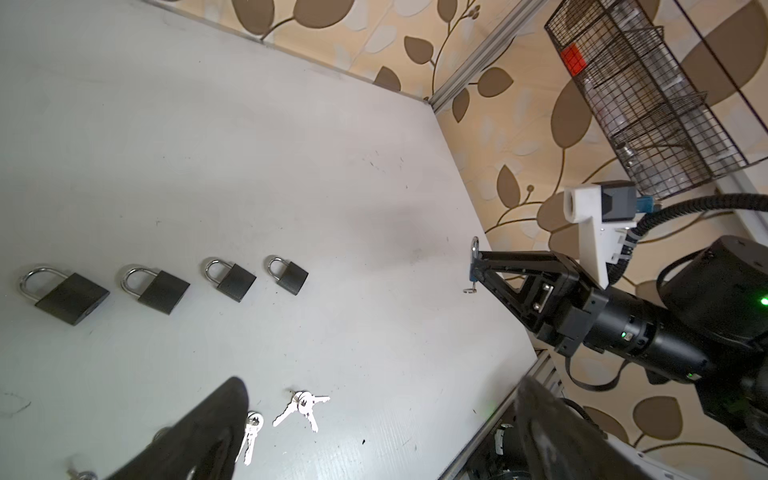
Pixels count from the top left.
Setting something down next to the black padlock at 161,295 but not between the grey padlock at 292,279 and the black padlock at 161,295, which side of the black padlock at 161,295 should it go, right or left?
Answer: left
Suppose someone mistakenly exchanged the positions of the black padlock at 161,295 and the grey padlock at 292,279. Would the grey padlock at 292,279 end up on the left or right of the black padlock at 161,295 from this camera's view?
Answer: left
